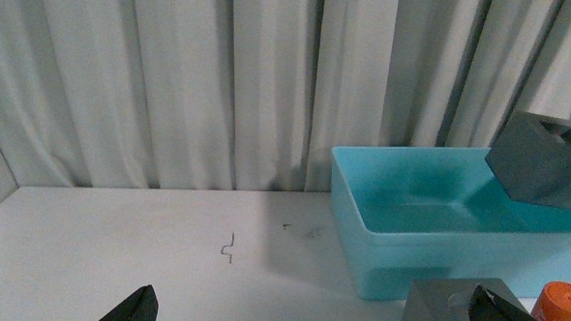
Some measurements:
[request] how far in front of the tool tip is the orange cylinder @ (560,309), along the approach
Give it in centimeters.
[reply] 17.1 cm
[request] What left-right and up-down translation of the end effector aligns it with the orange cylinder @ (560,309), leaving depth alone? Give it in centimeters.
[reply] 24.9 cm to the right; 17.8 cm down
